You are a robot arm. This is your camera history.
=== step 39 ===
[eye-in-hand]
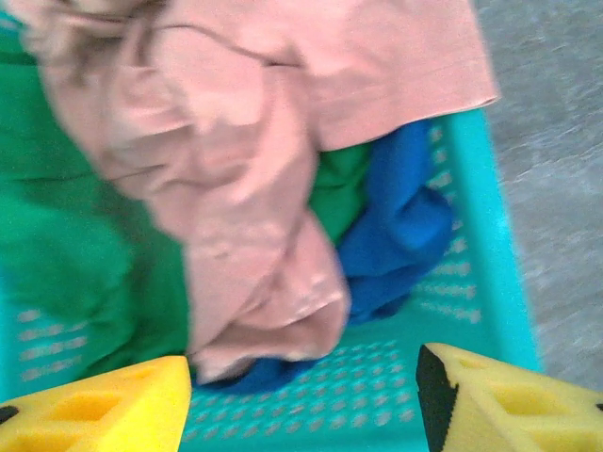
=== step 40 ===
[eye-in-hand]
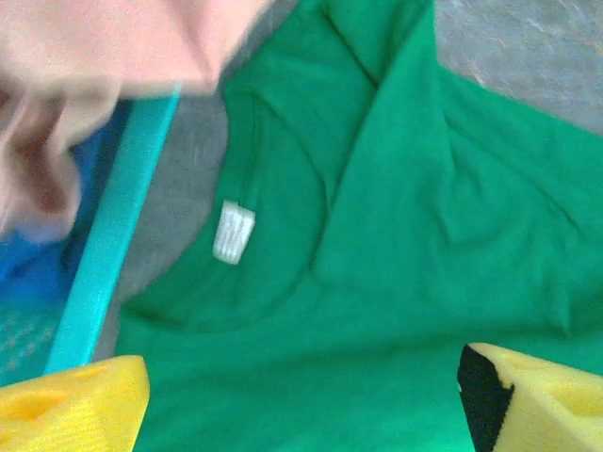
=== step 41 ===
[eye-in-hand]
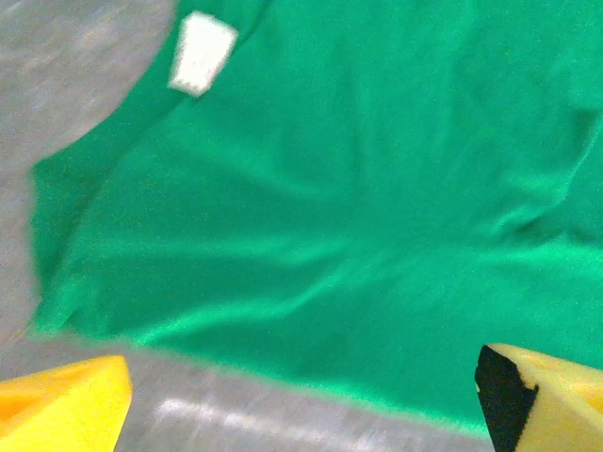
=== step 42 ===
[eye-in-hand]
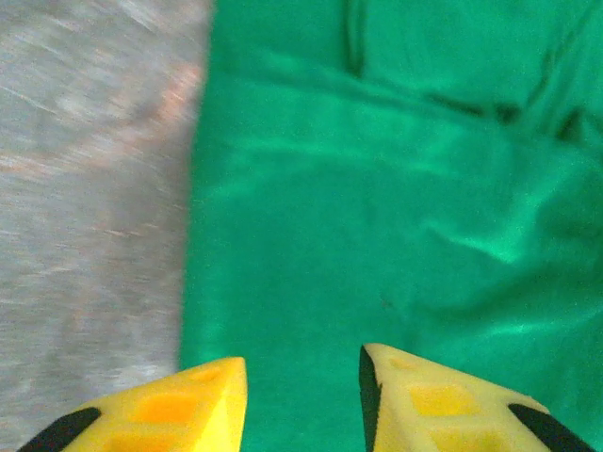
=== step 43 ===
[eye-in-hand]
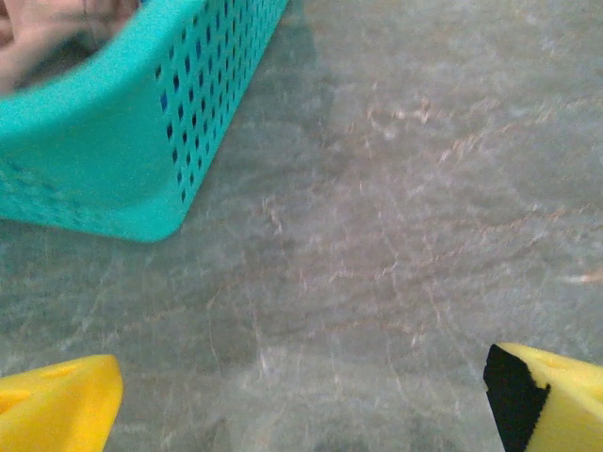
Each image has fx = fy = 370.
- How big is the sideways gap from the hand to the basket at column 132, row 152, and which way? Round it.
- 5 centimetres left.
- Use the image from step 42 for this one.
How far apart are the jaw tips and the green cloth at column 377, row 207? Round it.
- 7 centimetres.
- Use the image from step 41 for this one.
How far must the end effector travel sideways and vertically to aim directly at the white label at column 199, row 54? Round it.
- 5 centimetres left; 7 centimetres up.
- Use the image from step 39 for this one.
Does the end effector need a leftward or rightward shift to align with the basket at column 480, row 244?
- Right.
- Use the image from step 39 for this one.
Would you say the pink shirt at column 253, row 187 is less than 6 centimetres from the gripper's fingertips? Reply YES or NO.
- NO.
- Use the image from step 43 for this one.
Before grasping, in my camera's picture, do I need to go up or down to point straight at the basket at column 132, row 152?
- Up.
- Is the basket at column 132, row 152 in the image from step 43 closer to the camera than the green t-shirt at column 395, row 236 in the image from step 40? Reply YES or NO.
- YES.
